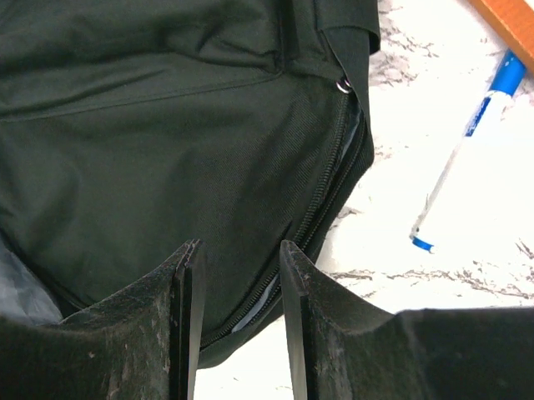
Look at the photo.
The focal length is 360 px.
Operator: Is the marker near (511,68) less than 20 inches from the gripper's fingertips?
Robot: Yep
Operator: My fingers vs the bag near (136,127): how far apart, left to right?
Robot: Left 3.1 inches
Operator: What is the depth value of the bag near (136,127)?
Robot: 10.2 inches
